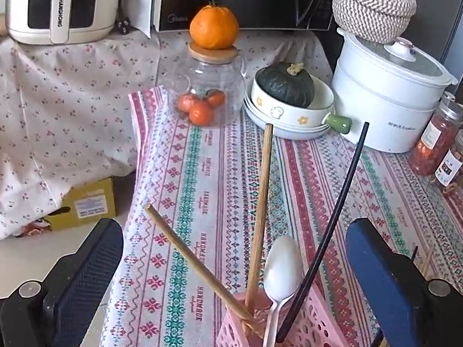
In reality, the squash seen at 288,83 is 10.3 centimeters wide.
The pink lattice basket seen at 314,344 and the white pot seen at 390,87 differ in depth, and the closer of them is the pink lattice basket.
The actual distance between the pink lattice basket seen at 314,344 and the squash seen at 288,83 is close to 40.8 centimeters.
